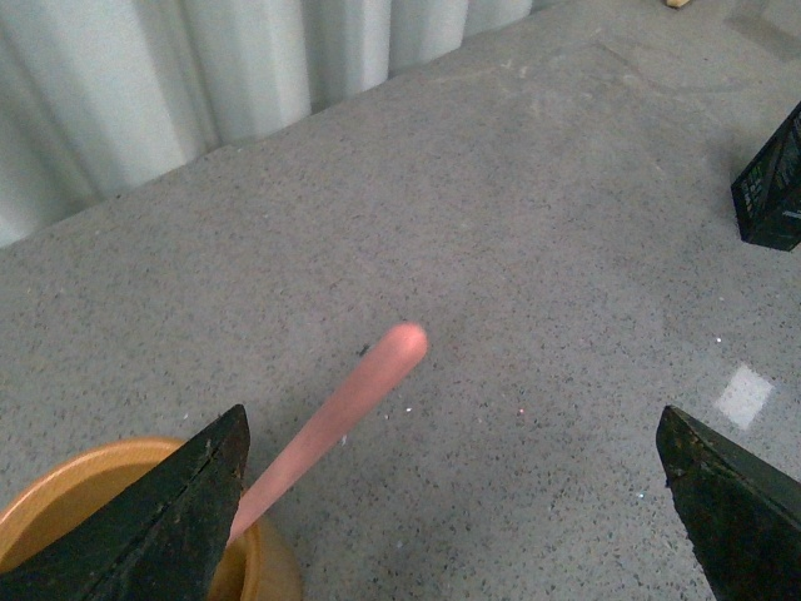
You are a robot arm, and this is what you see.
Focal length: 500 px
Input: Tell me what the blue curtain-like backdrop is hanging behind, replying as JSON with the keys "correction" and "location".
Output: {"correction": "the backdrop is whitish, not blue", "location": "behind the grey speckled surface, along the top left of the view"}
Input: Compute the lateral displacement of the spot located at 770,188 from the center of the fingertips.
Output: Right by 11.5 inches
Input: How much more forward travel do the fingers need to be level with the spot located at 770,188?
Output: 12.7 inches
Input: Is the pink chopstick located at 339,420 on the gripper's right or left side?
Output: Left
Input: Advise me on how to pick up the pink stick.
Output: Grip it gently near its raised, rounded end and lift it up along its slant so it clears the container's rim.
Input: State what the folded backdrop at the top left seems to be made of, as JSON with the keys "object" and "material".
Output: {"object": "folded whitish backdrop", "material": "fabric, by the look of it"}
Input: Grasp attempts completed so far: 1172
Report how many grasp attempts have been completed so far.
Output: So far, 1172 grasp attempts have been completed.
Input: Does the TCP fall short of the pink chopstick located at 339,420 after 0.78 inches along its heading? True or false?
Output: False
